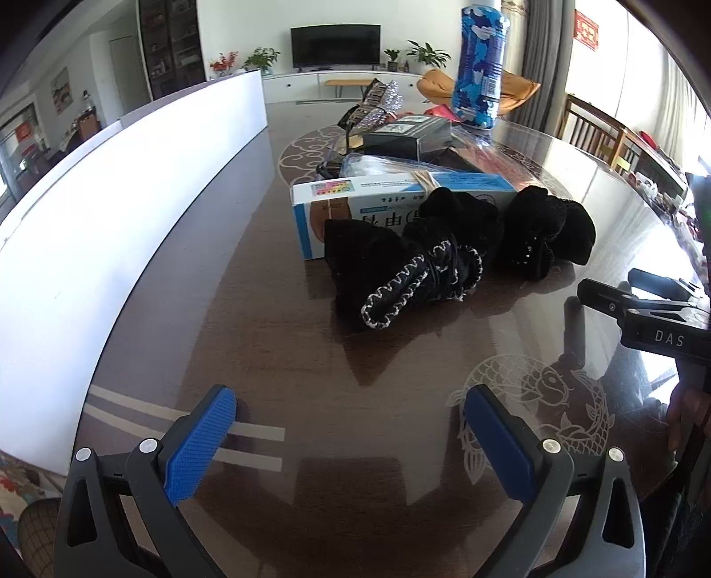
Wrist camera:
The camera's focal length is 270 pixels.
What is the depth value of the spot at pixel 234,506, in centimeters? 9.1 centimeters
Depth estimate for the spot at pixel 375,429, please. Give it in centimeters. 11.3 centimeters
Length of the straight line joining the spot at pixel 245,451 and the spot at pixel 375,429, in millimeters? 60 millimeters
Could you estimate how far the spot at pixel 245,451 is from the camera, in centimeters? 10.7 centimeters
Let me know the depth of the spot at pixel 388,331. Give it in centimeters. 14.2 centimeters
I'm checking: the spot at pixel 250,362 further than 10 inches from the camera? nope
